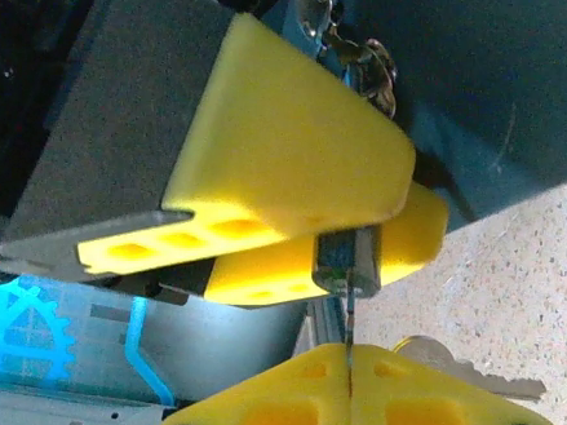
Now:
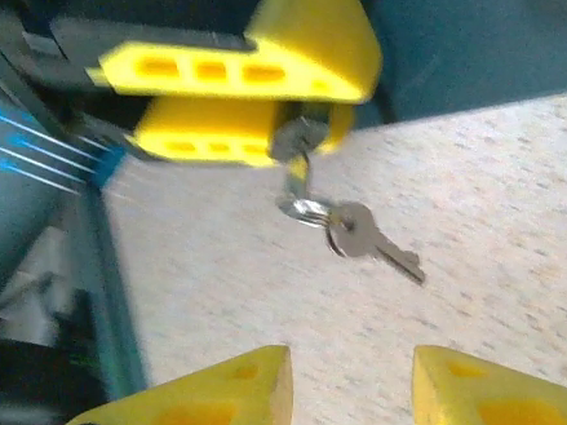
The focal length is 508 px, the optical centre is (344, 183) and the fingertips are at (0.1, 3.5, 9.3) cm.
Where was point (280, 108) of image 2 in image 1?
[317, 243]
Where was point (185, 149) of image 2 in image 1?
[267, 295]
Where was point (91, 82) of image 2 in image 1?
[91, 276]
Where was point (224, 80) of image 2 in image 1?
[202, 243]
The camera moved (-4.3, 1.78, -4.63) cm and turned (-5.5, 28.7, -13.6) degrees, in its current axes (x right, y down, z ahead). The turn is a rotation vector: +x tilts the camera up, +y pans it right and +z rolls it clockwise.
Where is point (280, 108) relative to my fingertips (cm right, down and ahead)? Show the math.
Match in image 1: (317, 243)
Lens distortion: small
Corrected for the turn = (317, 243) rotated by (5.5, -28.7, 13.6) degrees = (23, 156)
Parallax in x = 23 − 280 = -257 px
Pixels from centre = 23 − 344 = -321 px
Depth = (focal length × move right − pixels from centre × move ahead) / parallax = (508 × (-4.3) − (-321) × (-4.63)) / (-257) = (-2184.4 − 1486.23) / (-257) = -3670.63 / (-257) = 14.3 cm
Right of the camera = (x − centre x) × depth / focal length = (280 − 344) × 14.3 / 508 = -1.8 cm
Down from the camera = (y − centre y) × depth / focal length = (108 − 183) × 14.3 / 508 = -2.1 cm
From the fingertips = (right, down, depth) − fingertips = (-1.8, -2.1, 14.3) − (0.1, 3.5, 9.3) = (-1.9, -5.6, 5.0) cm
Between the fingers? no
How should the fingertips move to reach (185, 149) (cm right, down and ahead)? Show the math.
Match in image 1: (267, 295)
Lens distortion: small
Corrected for the turn = (267, 295) rotated by (5.5, -28.7, 13.6) degrees = (-64, 204)
Parallax in x = -64 − 185 = -249 px
Pixels from centre = -64 − 344 = -408 px
Depth = (focal length × move right − pixels from centre × move ahead) / parallax = (508 × (-4.3) − (-408) × (-4.63)) / (-249) = (-2184.4 − 1889.04) / (-249) = -4073.44 / (-249) = 16.4 cm
Right of the camera = (x − centre x) × depth / focal length = (185 − 344) × 16.4 / 508 = -5.1 cm
Down from the camera = (y − centre y) × depth / focal length = (149 − 183) × 16.4 / 508 = -1.1 cm
From the fingertips = (right, down, depth) − fingertips = (-5.1, -1.1, 16.4) − (0.1, 3.5, 9.3) = (-5.2, -4.6, 7.1) cm
Between the fingers? no
